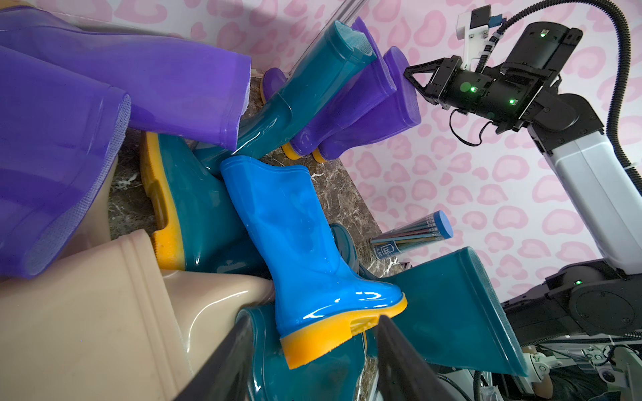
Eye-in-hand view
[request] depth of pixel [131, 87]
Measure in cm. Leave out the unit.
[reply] 23.8
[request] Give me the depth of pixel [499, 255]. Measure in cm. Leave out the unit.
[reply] 66.8
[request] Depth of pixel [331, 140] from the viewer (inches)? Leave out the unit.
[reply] 23.1
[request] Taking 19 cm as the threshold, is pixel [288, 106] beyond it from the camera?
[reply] yes
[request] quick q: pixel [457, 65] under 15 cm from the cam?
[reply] no
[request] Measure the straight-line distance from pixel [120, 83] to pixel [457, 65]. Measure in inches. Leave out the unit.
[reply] 18.8
